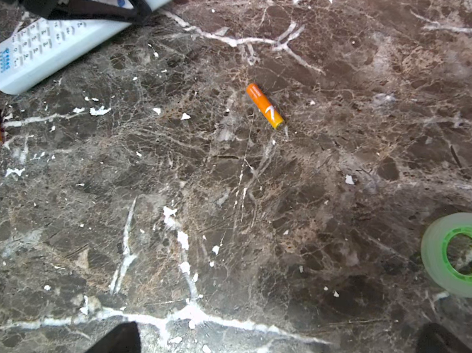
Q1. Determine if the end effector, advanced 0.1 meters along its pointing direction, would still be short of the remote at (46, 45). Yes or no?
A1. yes

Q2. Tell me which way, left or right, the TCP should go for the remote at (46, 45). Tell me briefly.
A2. Looks like left.

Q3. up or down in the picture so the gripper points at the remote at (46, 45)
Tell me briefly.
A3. Up, as the camera sees it.

